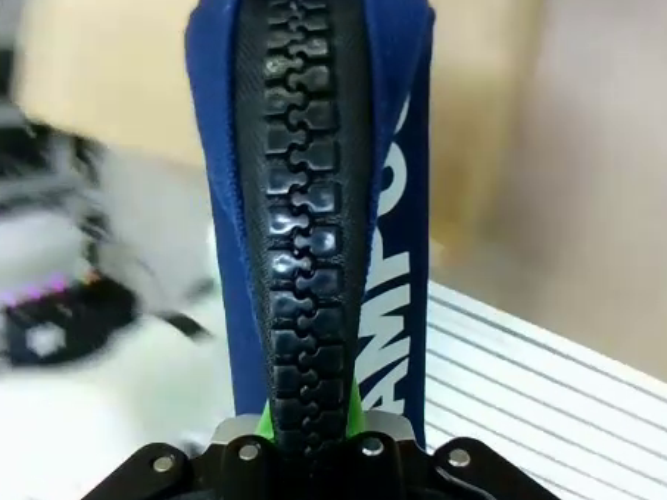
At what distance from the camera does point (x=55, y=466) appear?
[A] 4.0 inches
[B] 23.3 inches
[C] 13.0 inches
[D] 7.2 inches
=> [C]
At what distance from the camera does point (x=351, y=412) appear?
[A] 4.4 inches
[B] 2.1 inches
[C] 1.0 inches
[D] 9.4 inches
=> [A]
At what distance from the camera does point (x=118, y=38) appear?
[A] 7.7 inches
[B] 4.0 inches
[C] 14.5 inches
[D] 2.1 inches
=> [C]
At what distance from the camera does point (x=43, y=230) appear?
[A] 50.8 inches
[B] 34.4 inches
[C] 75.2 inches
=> [C]
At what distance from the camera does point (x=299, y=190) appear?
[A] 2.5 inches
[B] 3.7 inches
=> [B]
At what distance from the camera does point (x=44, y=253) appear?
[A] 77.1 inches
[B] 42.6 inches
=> [A]
